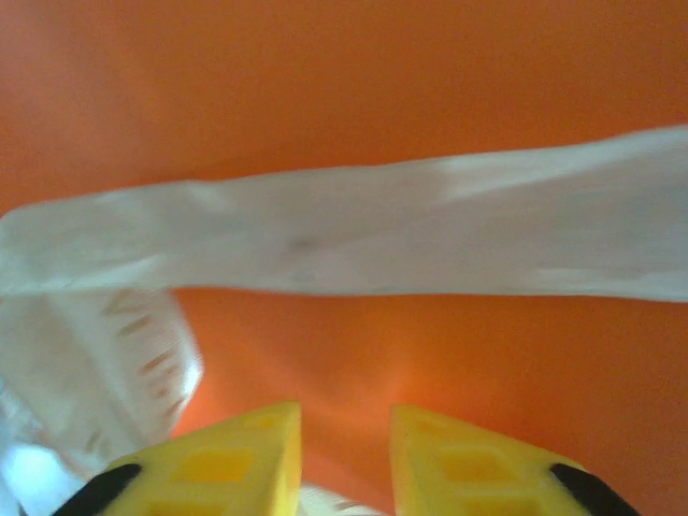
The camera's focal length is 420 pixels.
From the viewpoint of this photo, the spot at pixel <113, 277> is eleven centimetres away.
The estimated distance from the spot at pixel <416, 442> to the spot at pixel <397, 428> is one centimetre.
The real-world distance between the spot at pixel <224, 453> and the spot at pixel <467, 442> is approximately four centimetres.
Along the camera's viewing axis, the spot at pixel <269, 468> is six centimetres out.
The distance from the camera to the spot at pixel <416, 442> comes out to seven centimetres.
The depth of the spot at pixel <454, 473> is seven centimetres.
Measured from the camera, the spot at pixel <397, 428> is eight centimetres away.
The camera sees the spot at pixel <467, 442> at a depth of seven centimetres.
